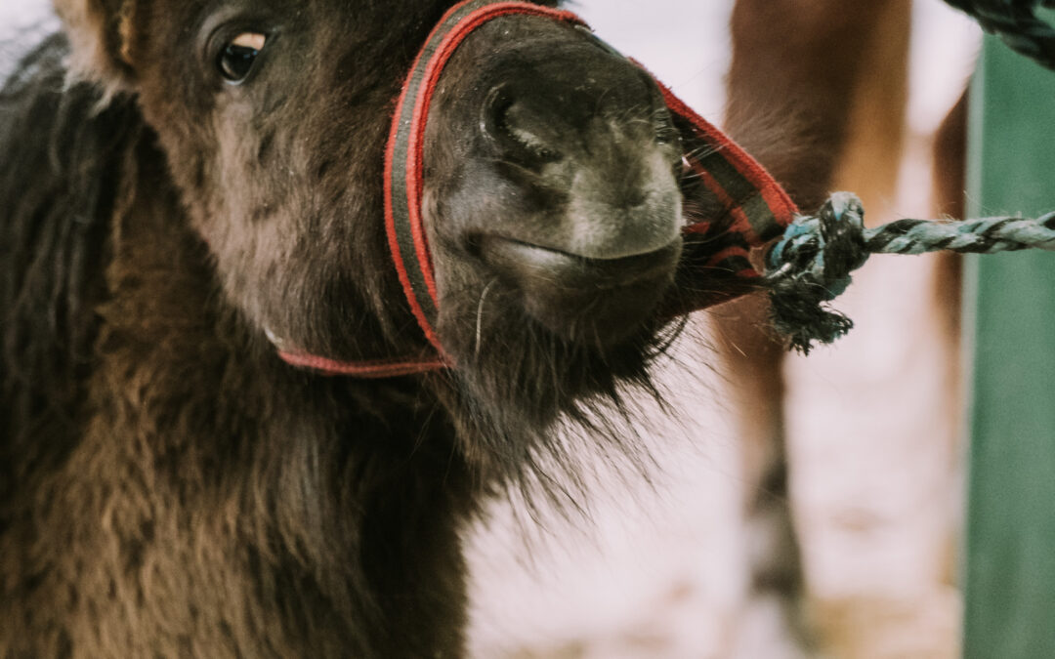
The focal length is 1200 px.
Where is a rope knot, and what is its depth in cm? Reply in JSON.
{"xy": [817, 270], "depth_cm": 57.5}
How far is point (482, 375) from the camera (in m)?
0.658
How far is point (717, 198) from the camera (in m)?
0.651
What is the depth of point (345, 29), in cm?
71.8
